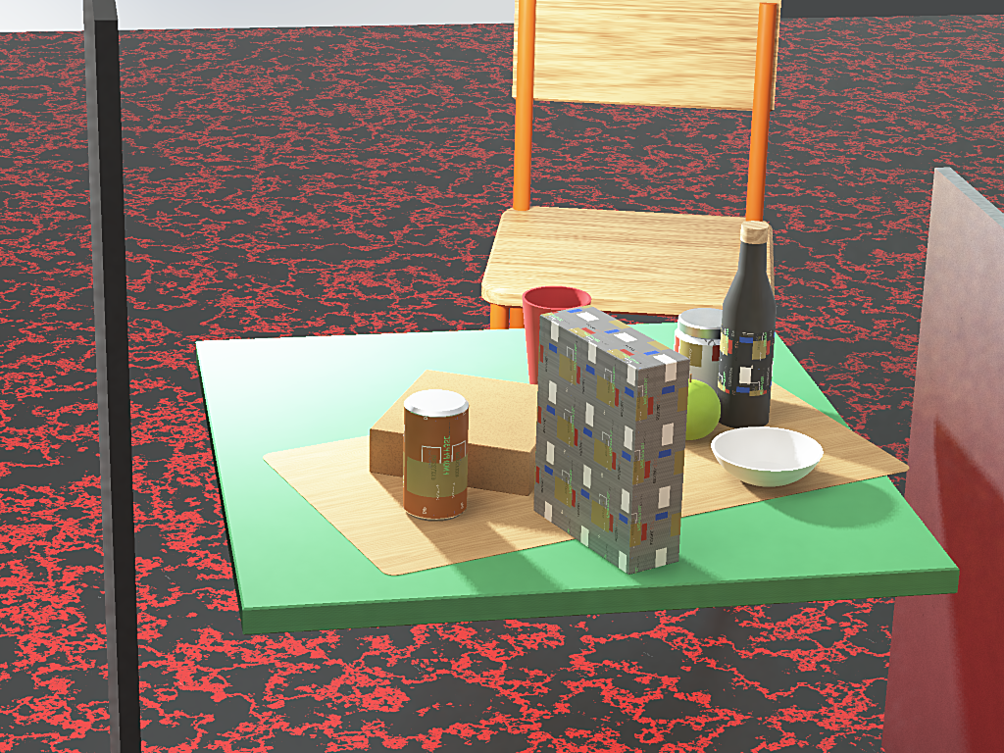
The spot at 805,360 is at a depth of four hundred seventy-nine centimetres.
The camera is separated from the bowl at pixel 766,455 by two hundred seventy-four centimetres.
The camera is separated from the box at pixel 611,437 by two hundred forty-six centimetres.
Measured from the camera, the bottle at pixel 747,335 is two hundred seventy-eight centimetres away.
